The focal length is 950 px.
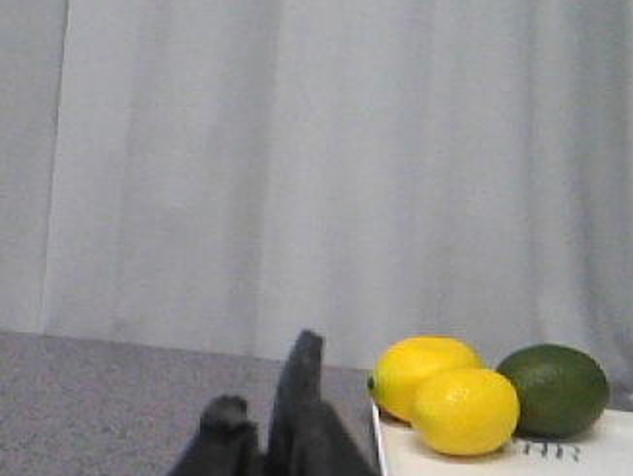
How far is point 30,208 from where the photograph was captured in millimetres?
803

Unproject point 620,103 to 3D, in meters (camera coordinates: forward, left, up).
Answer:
(0.785, -0.245, 0.108)

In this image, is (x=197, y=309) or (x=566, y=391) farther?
(x=197, y=309)

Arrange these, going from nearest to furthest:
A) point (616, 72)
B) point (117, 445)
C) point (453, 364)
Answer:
point (117, 445)
point (453, 364)
point (616, 72)

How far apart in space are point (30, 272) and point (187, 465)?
75.0cm

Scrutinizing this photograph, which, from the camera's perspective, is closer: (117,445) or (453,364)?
(117,445)

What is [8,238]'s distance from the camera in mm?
806

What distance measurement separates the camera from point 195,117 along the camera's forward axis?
0.793 meters

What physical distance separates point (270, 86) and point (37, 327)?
0.289m

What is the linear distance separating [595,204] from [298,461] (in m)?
0.737

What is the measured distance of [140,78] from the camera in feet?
2.582

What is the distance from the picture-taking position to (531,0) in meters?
0.778

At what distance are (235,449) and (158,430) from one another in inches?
21.20

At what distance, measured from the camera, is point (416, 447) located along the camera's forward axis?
0.636 metres

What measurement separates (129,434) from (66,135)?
0.294m

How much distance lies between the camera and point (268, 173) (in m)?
0.801

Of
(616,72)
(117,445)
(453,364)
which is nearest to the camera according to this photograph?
(117,445)

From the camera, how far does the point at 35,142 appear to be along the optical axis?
794 millimetres

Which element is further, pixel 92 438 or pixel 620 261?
pixel 620 261

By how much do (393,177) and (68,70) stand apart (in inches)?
11.16

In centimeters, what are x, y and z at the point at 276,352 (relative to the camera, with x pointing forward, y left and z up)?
(82.6, 3.5, -10.0)

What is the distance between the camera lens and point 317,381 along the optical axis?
125 mm

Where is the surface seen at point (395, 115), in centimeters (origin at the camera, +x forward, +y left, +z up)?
(79.3, -6.5, 10.1)
